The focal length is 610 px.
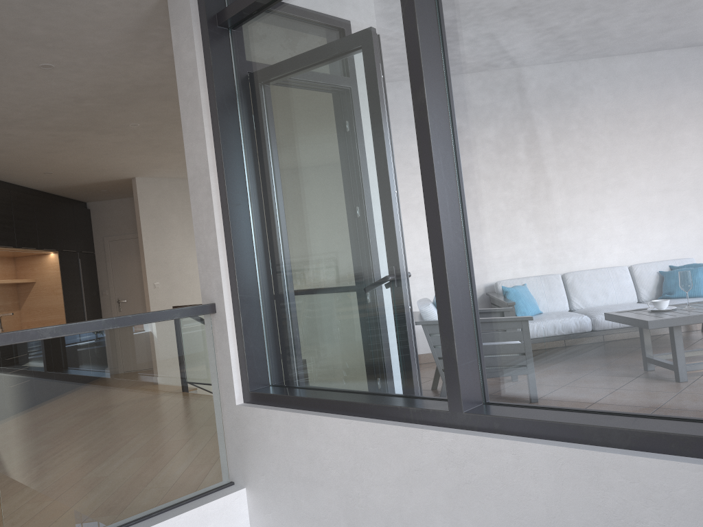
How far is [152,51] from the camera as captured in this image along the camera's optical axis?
12.6 feet

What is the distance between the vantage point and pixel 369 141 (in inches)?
95.9

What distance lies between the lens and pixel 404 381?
2401 millimetres

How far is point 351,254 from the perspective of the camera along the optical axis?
256cm

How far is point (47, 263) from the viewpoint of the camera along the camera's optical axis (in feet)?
27.0

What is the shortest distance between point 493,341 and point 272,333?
1230 mm

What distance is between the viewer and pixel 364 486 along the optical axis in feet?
7.74

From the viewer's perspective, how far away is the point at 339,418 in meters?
2.43

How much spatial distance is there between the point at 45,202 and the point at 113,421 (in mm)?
6403

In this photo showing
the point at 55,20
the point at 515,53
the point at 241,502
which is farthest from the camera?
the point at 55,20

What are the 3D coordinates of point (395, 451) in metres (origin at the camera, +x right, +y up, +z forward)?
(0.16, -0.69, 2.23)

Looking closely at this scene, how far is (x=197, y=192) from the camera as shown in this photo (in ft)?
9.96

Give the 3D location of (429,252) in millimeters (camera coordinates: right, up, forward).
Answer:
(291, 40, 2270)

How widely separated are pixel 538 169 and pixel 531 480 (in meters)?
0.97

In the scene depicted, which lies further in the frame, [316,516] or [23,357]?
[316,516]

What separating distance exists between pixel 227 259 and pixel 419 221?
3.62 ft

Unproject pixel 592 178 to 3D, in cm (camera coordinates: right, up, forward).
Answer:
(72, 25, 183)

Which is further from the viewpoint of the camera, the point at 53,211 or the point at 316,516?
the point at 53,211

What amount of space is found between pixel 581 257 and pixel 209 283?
1.82 metres

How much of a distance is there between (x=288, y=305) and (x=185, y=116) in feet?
3.60

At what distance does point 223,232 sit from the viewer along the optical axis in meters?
2.97

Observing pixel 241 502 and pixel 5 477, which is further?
pixel 241 502

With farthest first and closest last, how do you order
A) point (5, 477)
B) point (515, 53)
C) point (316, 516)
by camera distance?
point (316, 516) > point (5, 477) > point (515, 53)
